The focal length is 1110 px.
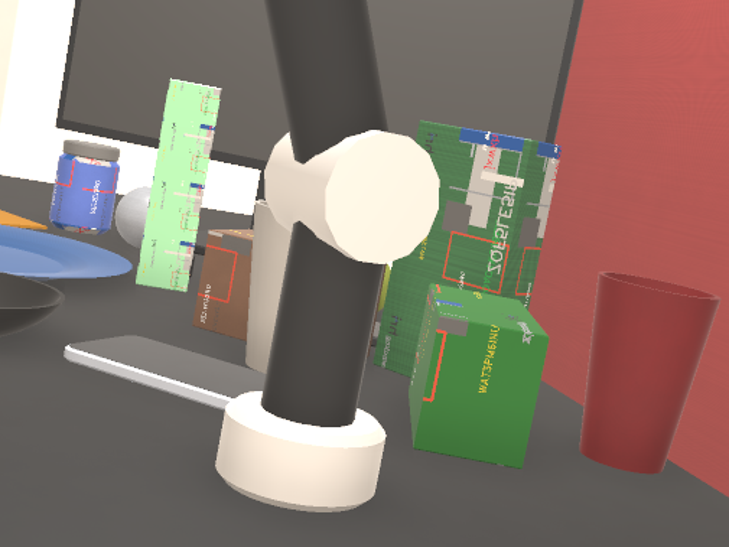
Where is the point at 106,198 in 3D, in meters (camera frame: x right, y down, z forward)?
(-0.284, -0.083, 1.216)

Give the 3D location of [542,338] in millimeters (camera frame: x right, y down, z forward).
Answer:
(97, 35, 604)

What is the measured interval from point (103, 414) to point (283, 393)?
12.5 centimetres

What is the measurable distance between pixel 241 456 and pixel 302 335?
0.194ft

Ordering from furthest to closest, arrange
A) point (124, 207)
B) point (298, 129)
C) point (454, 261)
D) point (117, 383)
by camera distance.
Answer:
1. point (124, 207)
2. point (454, 261)
3. point (117, 383)
4. point (298, 129)

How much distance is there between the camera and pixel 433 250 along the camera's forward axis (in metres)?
0.78

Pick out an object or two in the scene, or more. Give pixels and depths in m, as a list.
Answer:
- phone (168, 368): 0.655 m
- jar (85, 186): 1.200 m
- cup (641, 368): 0.640 m

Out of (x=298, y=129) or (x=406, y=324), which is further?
(x=406, y=324)

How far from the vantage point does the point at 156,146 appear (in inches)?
51.79

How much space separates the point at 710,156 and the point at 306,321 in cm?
71.5

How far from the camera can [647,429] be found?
2.124 ft

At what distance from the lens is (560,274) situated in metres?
1.35

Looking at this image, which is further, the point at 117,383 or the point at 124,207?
the point at 124,207

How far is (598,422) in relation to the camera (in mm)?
659

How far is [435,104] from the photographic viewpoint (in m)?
1.21

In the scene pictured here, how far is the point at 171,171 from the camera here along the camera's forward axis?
95.0cm

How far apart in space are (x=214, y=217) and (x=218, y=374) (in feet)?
3.29

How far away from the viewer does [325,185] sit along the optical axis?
1.508 ft
